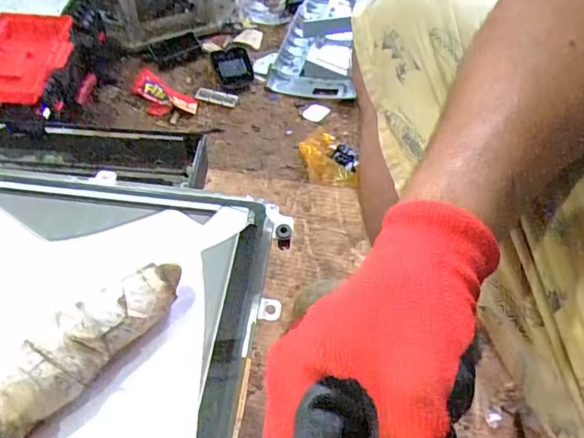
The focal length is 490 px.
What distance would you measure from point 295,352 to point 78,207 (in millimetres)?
244

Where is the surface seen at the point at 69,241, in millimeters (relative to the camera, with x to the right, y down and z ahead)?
(-158, 16, 345)

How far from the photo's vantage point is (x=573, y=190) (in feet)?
1.033

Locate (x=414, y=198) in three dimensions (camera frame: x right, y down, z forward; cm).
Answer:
(5.8, -1.0, 23.2)

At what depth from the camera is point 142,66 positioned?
1.023 m

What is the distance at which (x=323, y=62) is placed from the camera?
101.7 cm

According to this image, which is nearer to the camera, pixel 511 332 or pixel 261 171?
pixel 511 332

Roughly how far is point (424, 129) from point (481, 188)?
135 mm

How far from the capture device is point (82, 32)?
37.14 inches

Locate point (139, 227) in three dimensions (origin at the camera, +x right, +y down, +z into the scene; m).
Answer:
(-0.111, 0.006, 0.355)

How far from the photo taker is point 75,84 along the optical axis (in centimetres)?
95.2

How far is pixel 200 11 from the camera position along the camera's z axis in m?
1.092

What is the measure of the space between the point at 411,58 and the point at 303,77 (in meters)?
0.691

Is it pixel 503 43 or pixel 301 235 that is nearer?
pixel 503 43

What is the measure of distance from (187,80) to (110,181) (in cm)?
69.9

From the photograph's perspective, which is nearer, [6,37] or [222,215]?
[222,215]

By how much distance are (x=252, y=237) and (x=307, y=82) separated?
2.391 ft

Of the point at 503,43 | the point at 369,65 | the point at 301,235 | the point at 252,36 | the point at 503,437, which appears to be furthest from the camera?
the point at 252,36

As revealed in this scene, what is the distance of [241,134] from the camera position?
3.063 ft

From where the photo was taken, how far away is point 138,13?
3.469 feet

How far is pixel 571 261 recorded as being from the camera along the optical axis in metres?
0.303

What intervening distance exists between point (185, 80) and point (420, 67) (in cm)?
76.8

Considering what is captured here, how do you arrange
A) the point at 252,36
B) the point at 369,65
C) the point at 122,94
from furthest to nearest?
the point at 252,36, the point at 122,94, the point at 369,65
